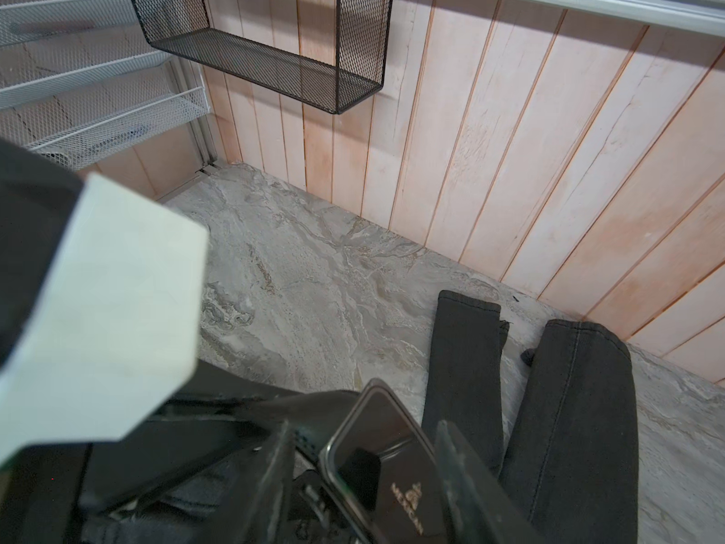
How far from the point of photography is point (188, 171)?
28.43 inches

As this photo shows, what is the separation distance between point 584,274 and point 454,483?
19.11 inches

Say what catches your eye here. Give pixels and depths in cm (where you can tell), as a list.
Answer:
- marble table (302, 291): 51.0 cm
- black mesh basket (280, 66)
- trousers (571, 424): 36.5 cm
- belt (306, 442)

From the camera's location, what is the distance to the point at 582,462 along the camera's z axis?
343 millimetres

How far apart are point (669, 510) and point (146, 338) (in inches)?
21.09

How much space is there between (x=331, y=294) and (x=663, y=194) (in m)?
0.453

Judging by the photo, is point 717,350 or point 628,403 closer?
point 628,403

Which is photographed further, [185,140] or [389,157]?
[185,140]

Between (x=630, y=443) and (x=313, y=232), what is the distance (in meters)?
0.546

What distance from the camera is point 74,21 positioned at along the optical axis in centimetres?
45.9

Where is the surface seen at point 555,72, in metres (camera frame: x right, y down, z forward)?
(0.222, -0.214, 0.342)

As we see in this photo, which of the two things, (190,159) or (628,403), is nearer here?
(628,403)

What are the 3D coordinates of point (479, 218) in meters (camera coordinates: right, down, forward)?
(0.193, -0.082, 0.496)

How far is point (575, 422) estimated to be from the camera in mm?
366

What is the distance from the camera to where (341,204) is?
0.648 m

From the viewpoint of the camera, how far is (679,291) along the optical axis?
395mm

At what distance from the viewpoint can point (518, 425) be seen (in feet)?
1.219

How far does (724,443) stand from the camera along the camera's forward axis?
385 mm
